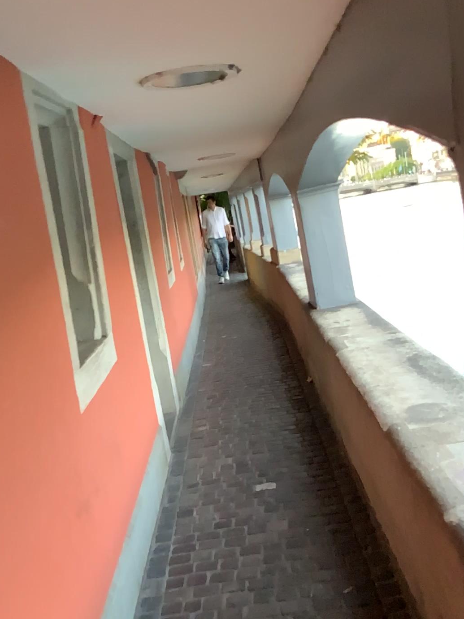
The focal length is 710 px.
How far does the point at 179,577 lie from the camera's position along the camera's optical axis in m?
2.85

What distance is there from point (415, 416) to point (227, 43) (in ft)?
4.57

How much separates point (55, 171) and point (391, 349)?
1754 mm

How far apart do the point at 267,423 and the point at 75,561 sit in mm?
2661

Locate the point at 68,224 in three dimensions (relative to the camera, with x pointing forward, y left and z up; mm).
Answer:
(2900, 661, 343)

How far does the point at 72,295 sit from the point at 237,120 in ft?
5.30

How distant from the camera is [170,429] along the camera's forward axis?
4801 mm

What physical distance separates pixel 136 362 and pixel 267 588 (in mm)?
1452

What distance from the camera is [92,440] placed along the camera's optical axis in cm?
264

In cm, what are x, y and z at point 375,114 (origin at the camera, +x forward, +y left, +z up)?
(198, -39, 54)

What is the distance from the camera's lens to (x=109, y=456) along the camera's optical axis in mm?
2850

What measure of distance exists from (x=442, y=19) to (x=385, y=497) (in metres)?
1.74

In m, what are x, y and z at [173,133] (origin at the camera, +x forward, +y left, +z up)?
(4.32, 0.35, 1.06)

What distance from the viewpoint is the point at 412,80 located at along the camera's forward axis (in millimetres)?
1588

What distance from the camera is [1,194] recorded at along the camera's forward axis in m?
1.97

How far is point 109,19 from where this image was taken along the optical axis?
6.11ft

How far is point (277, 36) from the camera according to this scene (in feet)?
7.54

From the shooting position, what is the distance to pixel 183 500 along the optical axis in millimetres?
3639
